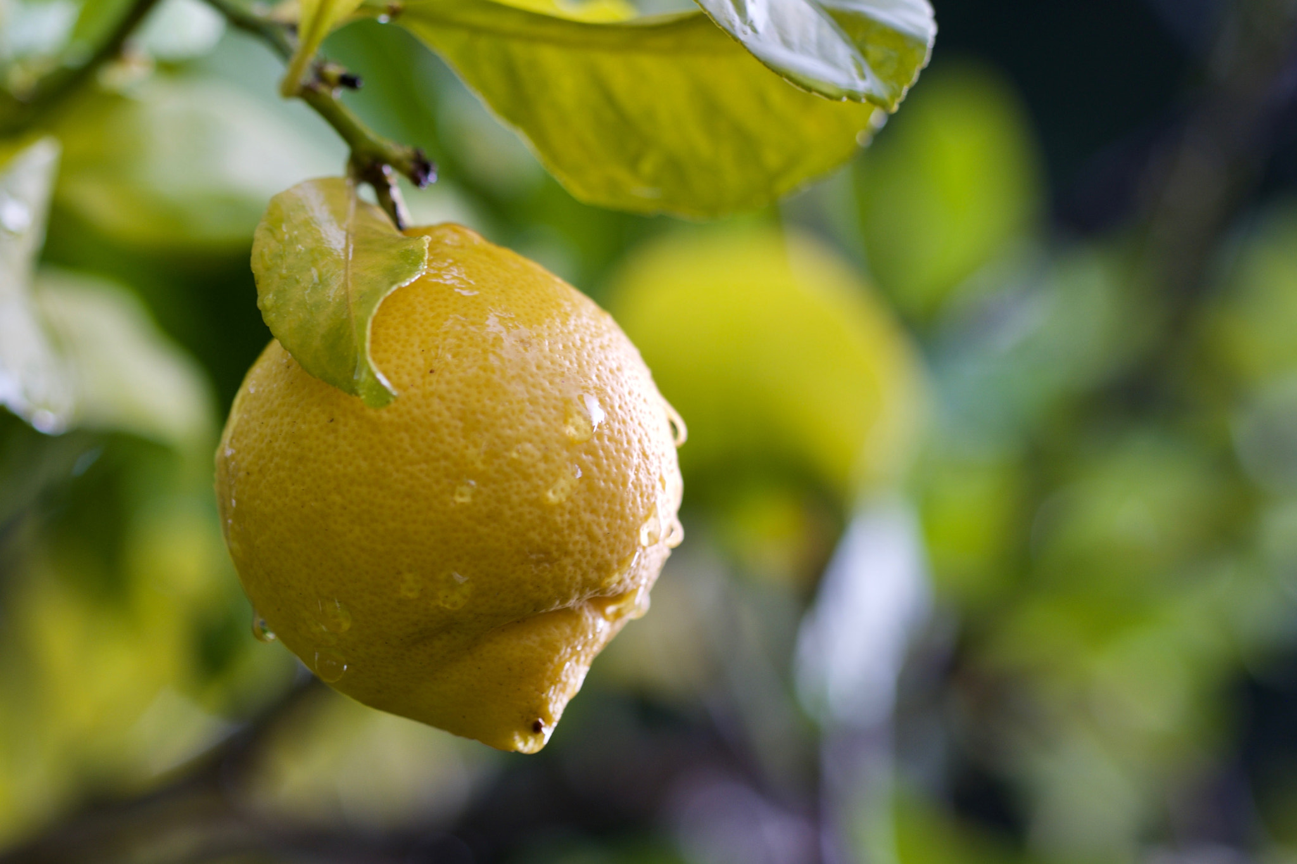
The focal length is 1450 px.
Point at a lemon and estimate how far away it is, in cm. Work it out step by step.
Position in the image: (458, 497)
Opposite edges: (357, 699), (563, 283)
Apparent size = √((563 - 357)² + (699 - 283)²) = 464 px
Real size ≈ 7.0 cm
Distance = focal length · real size / apparent size = 1450 · 7.0 / 464 = 21.9 cm
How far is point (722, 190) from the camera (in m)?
0.256
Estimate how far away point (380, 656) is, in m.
0.220
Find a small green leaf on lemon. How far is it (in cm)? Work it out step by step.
Position in the image: (332, 279)
Opposite edges: (316, 180), (350, 393)
Apparent size = √((350 - 316)² + (393 - 180)²) = 216 px
Real size ≈ 3.1 cm
Distance = focal length · real size / apparent size = 1450 · 3.1 / 216 = 20.8 cm
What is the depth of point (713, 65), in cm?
24.8
